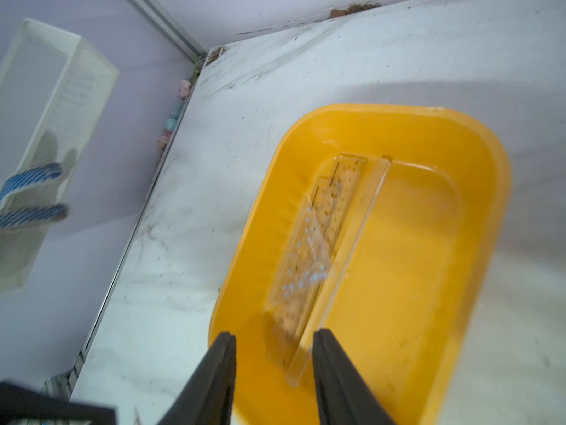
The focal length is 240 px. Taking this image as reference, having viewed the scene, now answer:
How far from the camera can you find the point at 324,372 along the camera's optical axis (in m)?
0.08

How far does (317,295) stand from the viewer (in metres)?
0.23

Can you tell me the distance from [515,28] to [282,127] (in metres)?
0.23

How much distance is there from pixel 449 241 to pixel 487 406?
100mm

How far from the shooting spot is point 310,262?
24.6 cm

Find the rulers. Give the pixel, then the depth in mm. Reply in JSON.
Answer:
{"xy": [309, 253], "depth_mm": 249}

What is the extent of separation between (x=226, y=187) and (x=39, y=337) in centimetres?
49.0

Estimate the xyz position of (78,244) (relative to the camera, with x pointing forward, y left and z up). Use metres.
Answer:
(0.461, 0.413, -0.061)

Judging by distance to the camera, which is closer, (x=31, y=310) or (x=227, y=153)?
(x=227, y=153)

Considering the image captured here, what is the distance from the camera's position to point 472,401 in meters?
0.17

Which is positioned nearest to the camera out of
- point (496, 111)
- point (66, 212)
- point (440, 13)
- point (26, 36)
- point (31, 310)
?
point (496, 111)

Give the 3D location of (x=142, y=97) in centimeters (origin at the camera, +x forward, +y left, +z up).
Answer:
(48.0, 29.6, 22.4)

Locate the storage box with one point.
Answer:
(480,206)

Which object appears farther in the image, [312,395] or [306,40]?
[306,40]

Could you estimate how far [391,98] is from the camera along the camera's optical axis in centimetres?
24.7

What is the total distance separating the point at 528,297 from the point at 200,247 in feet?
1.10

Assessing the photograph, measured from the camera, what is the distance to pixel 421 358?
182 mm

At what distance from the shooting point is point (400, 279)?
201 millimetres

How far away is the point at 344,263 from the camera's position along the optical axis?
22.7 centimetres
